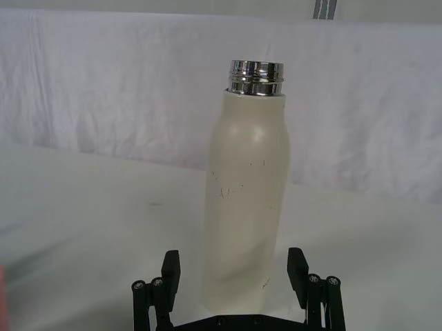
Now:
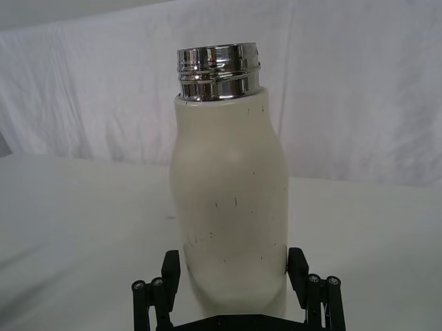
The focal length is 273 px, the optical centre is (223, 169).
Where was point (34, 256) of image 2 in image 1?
[19, 232]
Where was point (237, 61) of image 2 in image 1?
[272, 73]
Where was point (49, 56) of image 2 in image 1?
[25, 41]
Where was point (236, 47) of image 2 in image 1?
[273, 65]
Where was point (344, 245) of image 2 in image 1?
[303, 229]
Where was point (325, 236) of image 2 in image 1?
[288, 223]
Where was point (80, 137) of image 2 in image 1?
[47, 127]
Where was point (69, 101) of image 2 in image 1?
[40, 89]
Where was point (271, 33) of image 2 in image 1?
[251, 56]
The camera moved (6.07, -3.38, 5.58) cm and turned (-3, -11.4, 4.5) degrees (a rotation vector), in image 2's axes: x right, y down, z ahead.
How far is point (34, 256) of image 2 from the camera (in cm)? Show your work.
Match in image 1: (19, 232)
Lens distortion: small
Corrected for the turn = (19, 232) rotated by (3, 11.4, -4.5) degrees = (99, 223)
Shift in x = 99 − 34 = 65 px
Pixels from centre = 99 − 223 = -124 px
Depth = (focal length × move right − pixels from centre × move ahead) / shift = (273 × 6.07 − (-124) × 5.58) / 65 = (1657.11 − (-691.92)) / 65 = 2349.03 / 65 = 36.1 cm
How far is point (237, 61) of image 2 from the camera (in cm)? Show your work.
Match in image 1: (272, 73)
Lens distortion: small
Corrected for the turn = (272, 73) rotated by (3, 11.4, -4.5) degrees = (324, 45)
Shift in x = 324 − 237 = 87 px
Pixels from centre = 324 − 223 = 101 px
Depth = (focal length × move right − pixels from centre × move ahead) / shift = (273 × 6.07 − 101 × 5.58) / 87 = (1657.11 − 563.58) / 87 = 1093.53 / 87 = 12.6 cm
